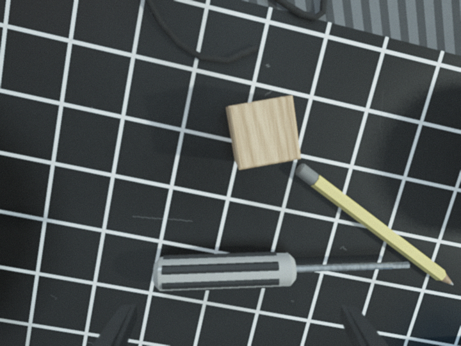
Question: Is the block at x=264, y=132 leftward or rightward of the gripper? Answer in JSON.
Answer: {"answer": "right"}

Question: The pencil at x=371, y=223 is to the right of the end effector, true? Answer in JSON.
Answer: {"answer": true}

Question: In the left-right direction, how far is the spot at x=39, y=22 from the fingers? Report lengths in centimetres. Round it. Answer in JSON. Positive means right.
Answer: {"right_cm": -10}

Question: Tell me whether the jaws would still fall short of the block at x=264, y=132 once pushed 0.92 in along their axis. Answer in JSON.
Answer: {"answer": true}

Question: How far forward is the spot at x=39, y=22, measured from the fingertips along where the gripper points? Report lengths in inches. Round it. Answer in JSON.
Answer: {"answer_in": 3}

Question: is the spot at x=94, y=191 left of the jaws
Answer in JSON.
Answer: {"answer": true}

